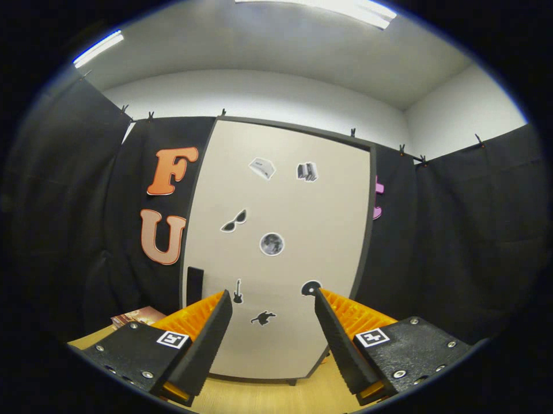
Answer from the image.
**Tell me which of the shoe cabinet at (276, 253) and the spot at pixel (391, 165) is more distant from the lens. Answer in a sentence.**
My answer is the spot at pixel (391, 165).

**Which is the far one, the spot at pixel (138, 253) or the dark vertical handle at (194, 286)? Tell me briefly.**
Farther: the spot at pixel (138, 253)

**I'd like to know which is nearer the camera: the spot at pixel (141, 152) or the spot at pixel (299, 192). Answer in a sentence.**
I'd say the spot at pixel (299, 192).

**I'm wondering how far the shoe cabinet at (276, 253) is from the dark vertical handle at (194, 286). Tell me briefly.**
15.4 centimeters or so.

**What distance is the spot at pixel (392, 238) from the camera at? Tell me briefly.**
Maybe 92.8 centimeters.

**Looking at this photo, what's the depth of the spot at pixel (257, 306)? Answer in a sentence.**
I'd estimate 28.1 centimeters.

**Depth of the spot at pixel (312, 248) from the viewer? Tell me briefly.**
Approximately 29.8 centimeters.

